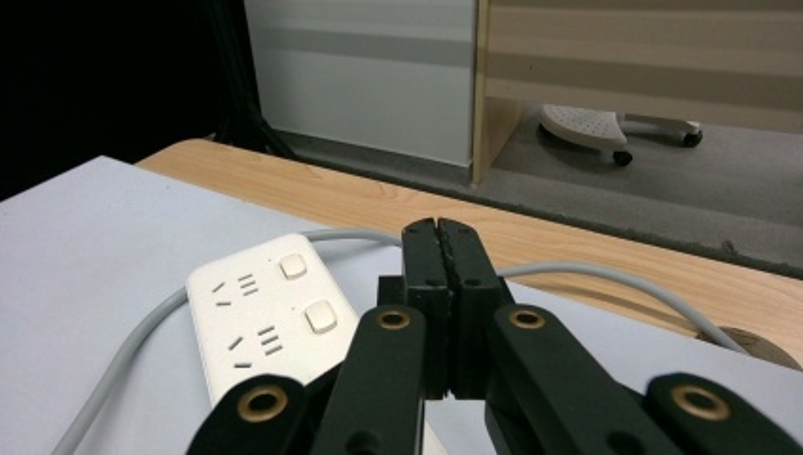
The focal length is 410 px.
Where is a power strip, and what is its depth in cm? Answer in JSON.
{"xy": [275, 317], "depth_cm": 19.8}
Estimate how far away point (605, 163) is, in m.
1.54
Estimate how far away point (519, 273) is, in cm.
26.1
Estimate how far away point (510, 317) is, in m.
0.07
